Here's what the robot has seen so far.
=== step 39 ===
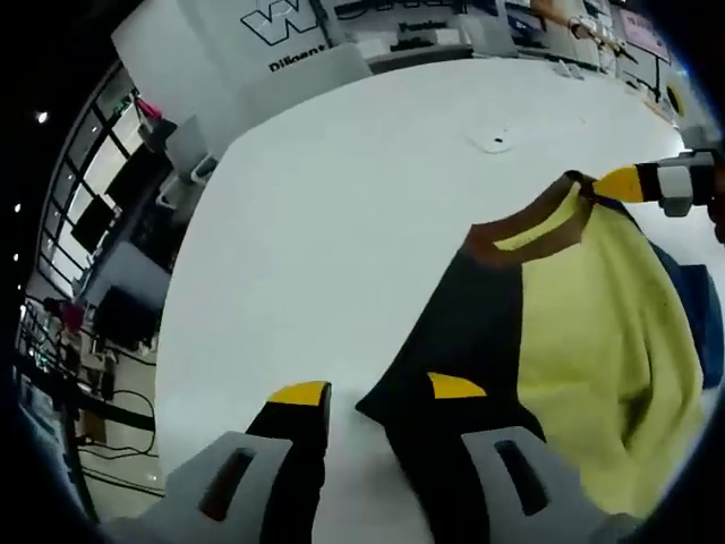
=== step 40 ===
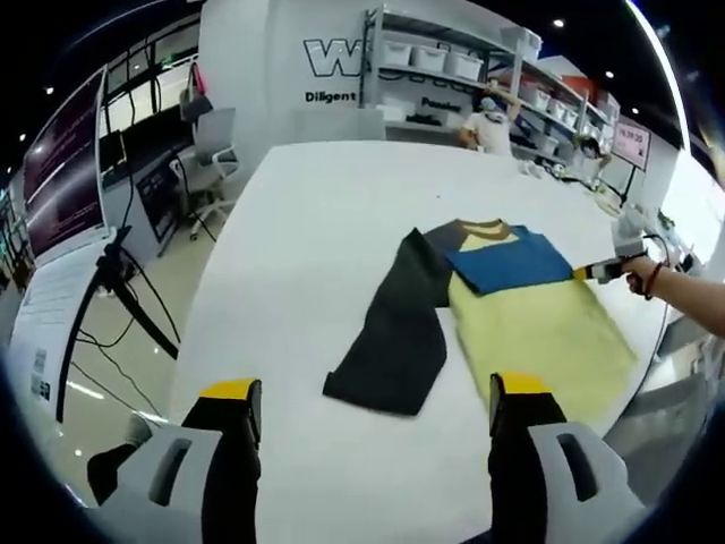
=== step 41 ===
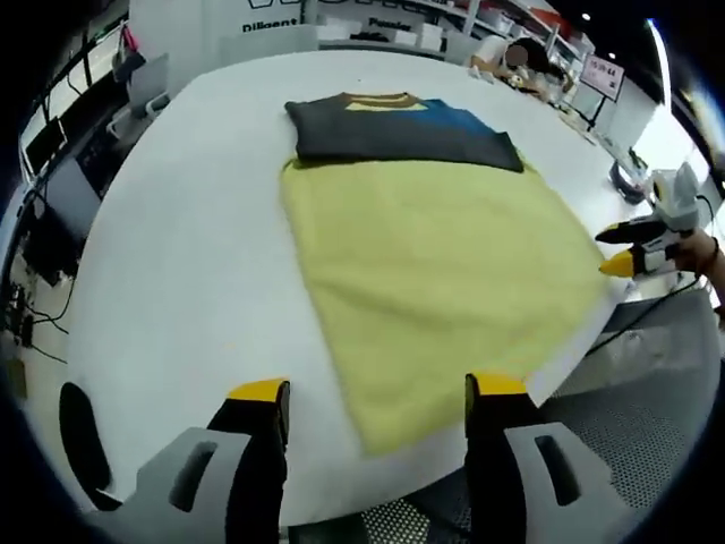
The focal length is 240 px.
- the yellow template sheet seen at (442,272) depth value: 6.6 inches
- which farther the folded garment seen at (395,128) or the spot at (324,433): the folded garment seen at (395,128)
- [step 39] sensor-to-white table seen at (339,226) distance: 8.4 inches
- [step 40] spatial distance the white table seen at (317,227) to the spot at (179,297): 55.1 inches
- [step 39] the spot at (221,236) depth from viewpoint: 10.9 inches
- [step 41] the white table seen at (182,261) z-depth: 5.8 inches
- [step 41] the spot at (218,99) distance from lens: 12.7 inches
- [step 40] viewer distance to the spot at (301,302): 11.5 inches
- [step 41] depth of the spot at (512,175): 10.2 inches
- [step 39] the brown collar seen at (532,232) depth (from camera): 5.7 inches
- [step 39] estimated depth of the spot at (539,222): 5.8 inches
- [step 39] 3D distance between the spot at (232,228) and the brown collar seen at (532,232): 12.9 inches
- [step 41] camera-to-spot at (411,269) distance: 6.5 inches
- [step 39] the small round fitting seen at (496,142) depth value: 8.8 inches
